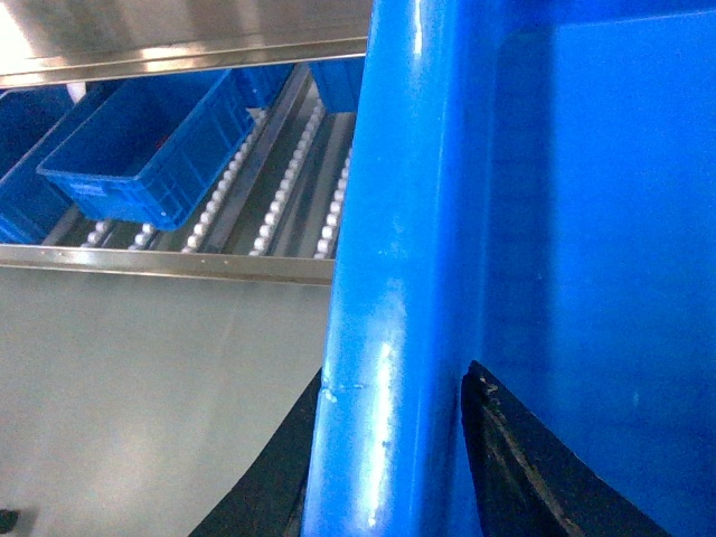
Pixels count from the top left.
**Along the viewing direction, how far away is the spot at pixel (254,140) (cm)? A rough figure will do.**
114 centimeters

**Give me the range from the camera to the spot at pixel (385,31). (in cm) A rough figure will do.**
9 centimeters

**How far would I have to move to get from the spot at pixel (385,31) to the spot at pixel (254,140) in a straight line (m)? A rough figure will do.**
1.14 meters

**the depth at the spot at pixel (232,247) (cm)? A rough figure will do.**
102 centimeters

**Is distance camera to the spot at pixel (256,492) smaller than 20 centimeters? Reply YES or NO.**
YES

